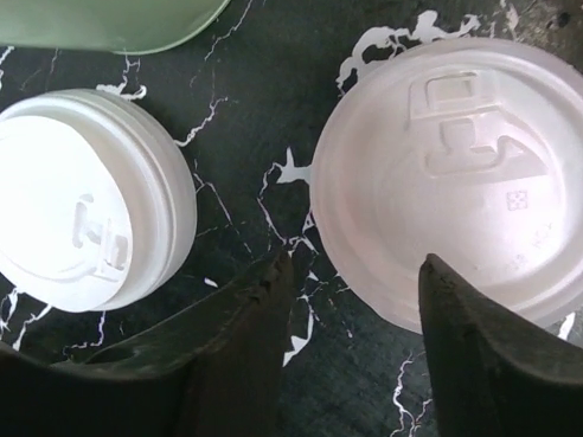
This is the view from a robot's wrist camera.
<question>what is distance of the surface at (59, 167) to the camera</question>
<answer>roughly 0.196 meters</answer>
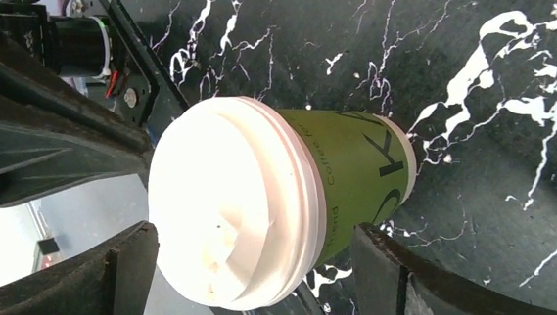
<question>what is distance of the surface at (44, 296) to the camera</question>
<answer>roughly 0.078 meters</answer>
